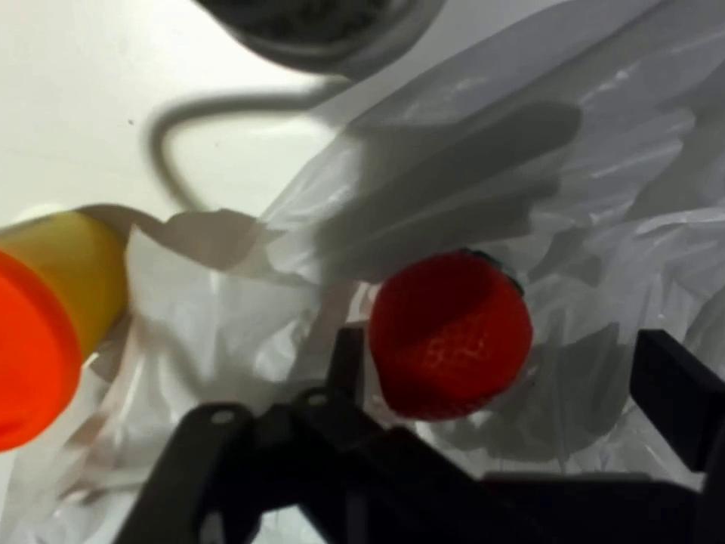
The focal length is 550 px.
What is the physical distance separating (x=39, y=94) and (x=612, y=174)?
0.159 m

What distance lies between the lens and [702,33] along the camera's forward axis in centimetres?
14.0

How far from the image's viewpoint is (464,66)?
0.478 ft

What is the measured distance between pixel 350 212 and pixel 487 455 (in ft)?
0.290

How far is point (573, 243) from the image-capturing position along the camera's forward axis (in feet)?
0.515

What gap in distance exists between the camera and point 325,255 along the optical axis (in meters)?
0.167

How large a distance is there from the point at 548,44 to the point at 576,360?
0.304 ft

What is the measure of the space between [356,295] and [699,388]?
0.307 feet

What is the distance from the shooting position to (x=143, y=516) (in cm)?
8.7

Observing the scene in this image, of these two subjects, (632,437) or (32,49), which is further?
(632,437)

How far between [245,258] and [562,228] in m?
0.093

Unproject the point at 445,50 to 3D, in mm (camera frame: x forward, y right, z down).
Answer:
(145, 22, -58)

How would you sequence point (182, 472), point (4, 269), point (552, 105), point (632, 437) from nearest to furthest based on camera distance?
point (182, 472) → point (4, 269) → point (552, 105) → point (632, 437)

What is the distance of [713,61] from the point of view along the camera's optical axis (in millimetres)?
140

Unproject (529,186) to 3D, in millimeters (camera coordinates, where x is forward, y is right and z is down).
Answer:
(155, 48, -24)

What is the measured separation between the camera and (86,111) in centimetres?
15.9

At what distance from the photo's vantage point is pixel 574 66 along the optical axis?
145 millimetres

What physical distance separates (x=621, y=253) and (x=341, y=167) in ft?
0.277

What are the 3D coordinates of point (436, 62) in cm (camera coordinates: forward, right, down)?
(14.6, 2.0, -5.6)

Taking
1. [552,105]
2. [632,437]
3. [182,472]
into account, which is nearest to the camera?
[182,472]

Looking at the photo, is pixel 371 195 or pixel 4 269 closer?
pixel 4 269

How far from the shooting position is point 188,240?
0.557 feet
